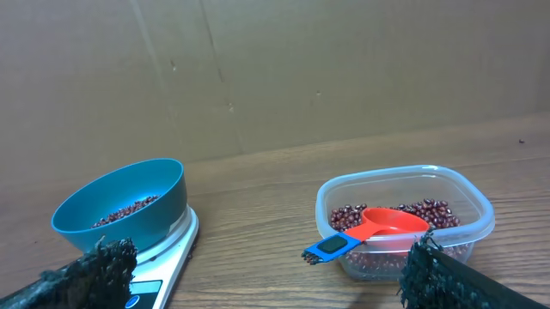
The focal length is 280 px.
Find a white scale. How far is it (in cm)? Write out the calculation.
Position in the image: (161, 261)
Edges: (146, 251), (180, 269)
Size in the image = √((180 − 146)² + (269 − 251)²) = 38 px
Physical size ≈ 4.9 cm
Distance from the camera = focal length × physical size ÷ size in the image = 280 × 4.9 ÷ 38 = 36.1 cm
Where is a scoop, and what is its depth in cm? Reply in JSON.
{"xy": [387, 221], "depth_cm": 28.2}
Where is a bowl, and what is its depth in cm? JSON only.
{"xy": [151, 177], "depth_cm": 44.5}
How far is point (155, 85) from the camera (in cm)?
61.6
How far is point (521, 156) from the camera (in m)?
0.43
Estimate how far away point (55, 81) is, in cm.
64.1
